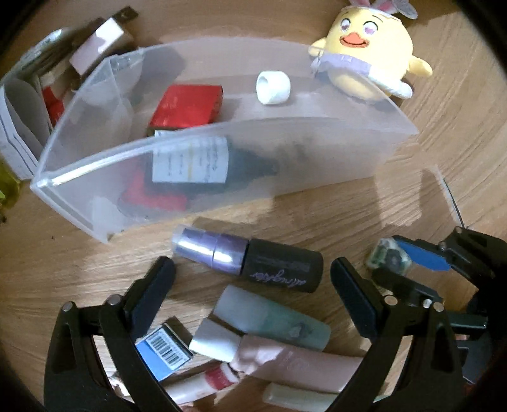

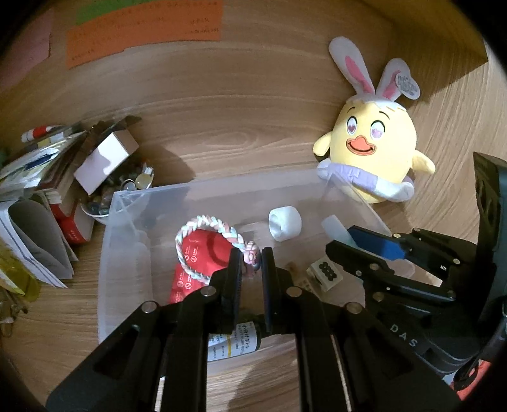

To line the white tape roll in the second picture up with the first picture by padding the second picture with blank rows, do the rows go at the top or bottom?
Bottom

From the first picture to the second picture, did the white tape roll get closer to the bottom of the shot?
Yes

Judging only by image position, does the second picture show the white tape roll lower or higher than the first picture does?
Lower

